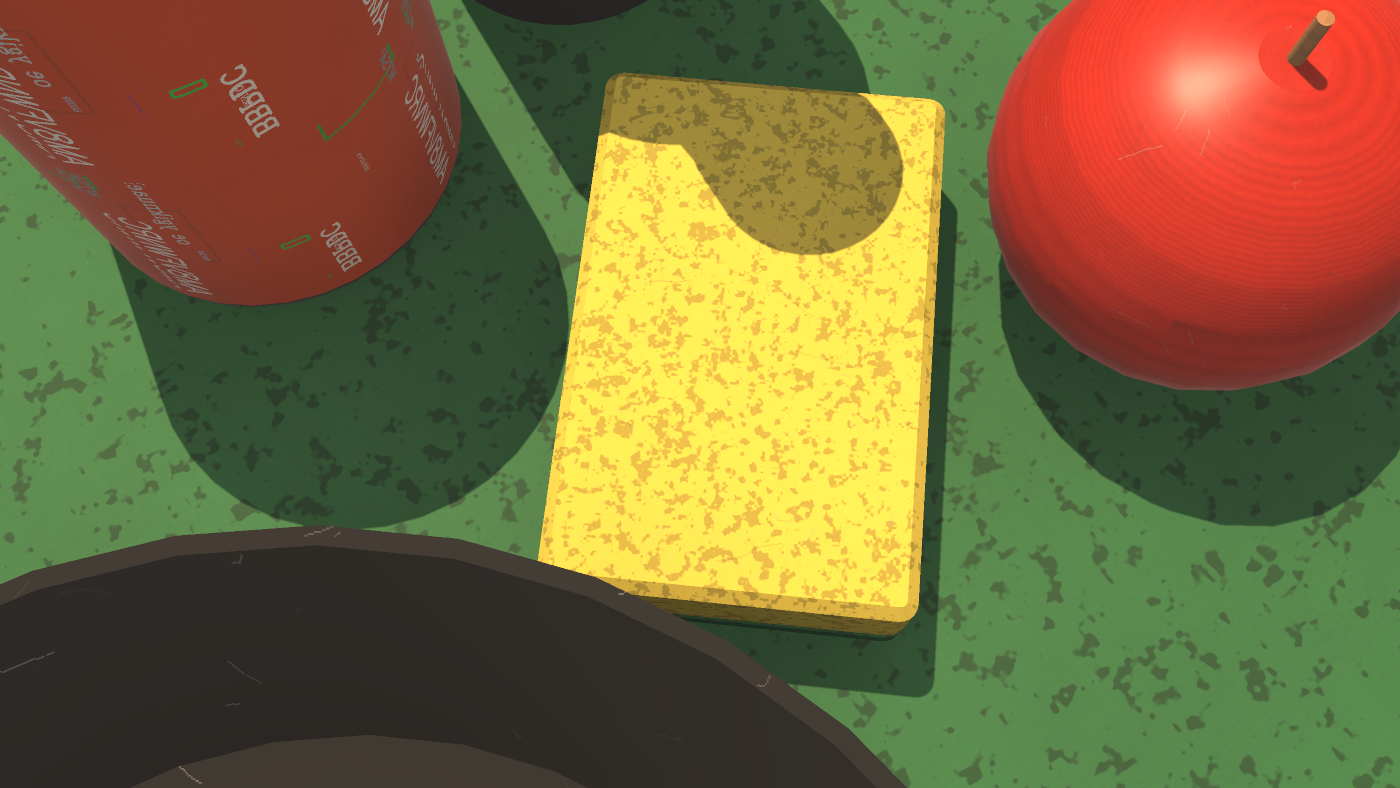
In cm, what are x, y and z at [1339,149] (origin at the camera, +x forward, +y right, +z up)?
(19.3, 9.1, 3.5)

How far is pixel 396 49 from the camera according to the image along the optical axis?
218 mm

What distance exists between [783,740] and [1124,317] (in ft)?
0.27

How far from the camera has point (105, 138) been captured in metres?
0.19

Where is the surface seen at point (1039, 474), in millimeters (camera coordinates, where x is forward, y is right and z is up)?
(247, 62, -15)

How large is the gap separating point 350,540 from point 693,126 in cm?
9.5

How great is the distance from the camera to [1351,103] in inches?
7.65

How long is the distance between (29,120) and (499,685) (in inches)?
4.26

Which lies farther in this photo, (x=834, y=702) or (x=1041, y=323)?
(x=1041, y=323)

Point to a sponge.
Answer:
(753, 355)

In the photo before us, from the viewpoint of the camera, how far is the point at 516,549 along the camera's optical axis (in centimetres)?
24.4

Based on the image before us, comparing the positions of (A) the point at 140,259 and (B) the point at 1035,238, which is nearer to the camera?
(B) the point at 1035,238

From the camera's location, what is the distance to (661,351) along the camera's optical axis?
0.750 feet

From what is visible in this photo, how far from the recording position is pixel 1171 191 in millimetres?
197

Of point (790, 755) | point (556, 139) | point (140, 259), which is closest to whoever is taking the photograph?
point (790, 755)

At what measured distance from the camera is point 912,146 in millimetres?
240

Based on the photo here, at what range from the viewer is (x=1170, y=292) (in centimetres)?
20.4

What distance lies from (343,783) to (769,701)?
81mm
